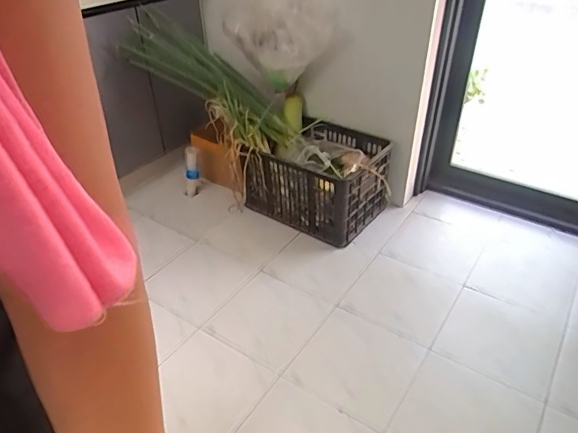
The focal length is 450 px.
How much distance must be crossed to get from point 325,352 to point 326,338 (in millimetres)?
44

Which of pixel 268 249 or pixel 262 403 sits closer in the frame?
pixel 262 403

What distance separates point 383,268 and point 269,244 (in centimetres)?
42.1

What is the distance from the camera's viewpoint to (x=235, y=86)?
1576 millimetres

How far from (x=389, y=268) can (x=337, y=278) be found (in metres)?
0.21

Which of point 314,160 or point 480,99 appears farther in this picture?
point 480,99

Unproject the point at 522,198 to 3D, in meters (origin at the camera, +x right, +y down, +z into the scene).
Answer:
(0.919, -0.069, 1.785)

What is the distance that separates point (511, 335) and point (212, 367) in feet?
2.91

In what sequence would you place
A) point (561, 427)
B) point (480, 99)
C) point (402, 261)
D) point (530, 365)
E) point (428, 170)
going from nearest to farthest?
point (561, 427), point (530, 365), point (402, 261), point (428, 170), point (480, 99)

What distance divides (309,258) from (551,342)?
77.0 centimetres

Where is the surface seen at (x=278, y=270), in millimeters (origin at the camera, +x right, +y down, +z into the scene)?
(-36, 185, 1544)

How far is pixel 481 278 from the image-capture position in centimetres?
150.0

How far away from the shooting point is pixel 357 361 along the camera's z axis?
1222mm

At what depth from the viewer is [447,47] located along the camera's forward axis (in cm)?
137.3

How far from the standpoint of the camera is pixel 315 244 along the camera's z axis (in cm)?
161.8

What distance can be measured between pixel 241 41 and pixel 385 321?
110.3 cm

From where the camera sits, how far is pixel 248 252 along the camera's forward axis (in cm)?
165.4

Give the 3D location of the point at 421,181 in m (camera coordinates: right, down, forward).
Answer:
(0.520, -0.139, 1.779)

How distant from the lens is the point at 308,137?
5.737 ft

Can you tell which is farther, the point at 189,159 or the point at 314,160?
the point at 189,159

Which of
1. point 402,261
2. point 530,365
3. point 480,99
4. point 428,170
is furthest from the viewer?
point 480,99

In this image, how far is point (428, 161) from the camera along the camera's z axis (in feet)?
5.58

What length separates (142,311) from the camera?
31.5 cm
